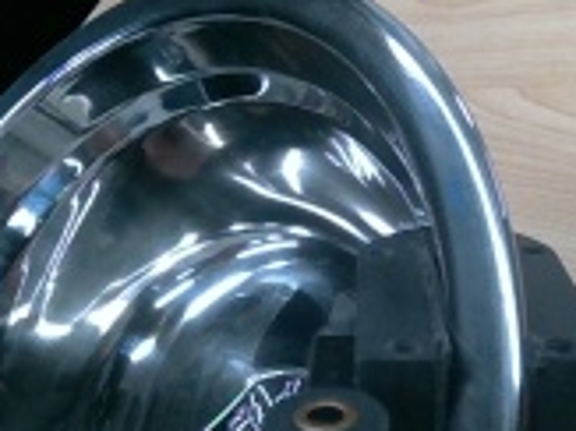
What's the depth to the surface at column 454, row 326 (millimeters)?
The surface at column 454, row 326 sits about 79 millimeters away.
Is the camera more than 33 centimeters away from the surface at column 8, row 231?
no
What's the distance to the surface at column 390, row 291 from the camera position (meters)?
I'd say 0.088 meters.
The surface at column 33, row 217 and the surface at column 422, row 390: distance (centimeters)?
About 14.0 centimeters apart.
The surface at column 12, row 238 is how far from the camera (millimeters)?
Around 193 millimeters.
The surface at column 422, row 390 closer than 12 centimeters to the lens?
yes
